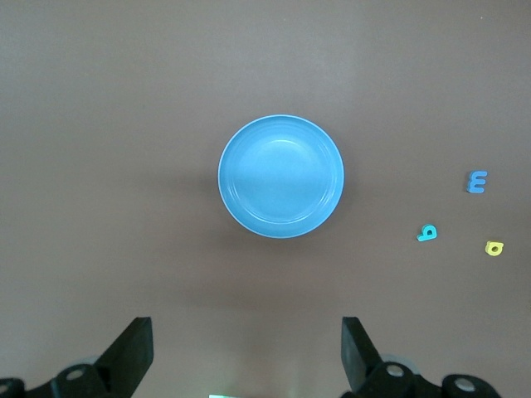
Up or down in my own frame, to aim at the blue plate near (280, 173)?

up

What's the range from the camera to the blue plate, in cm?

about 52.1 cm

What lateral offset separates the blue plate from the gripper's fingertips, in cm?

right: 3.0 cm

